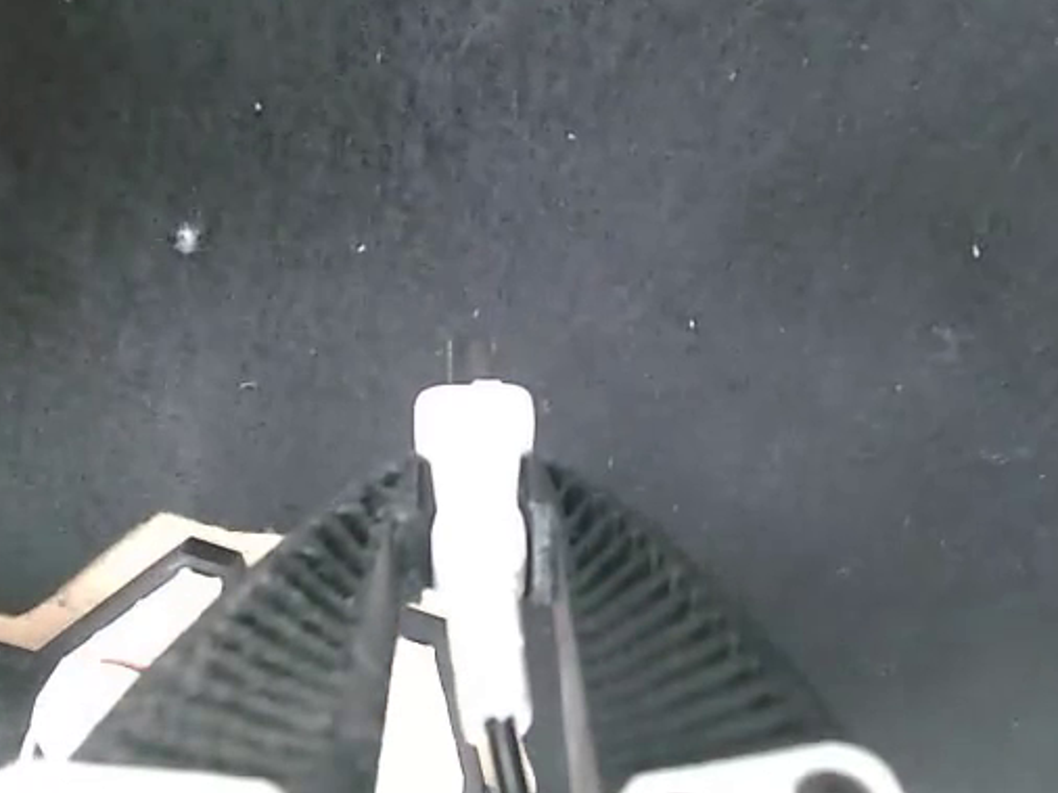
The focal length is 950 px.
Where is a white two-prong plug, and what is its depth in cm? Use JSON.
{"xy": [475, 503], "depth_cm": 12.4}
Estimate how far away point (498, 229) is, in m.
0.191
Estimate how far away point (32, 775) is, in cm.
7.7
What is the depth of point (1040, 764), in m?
0.243
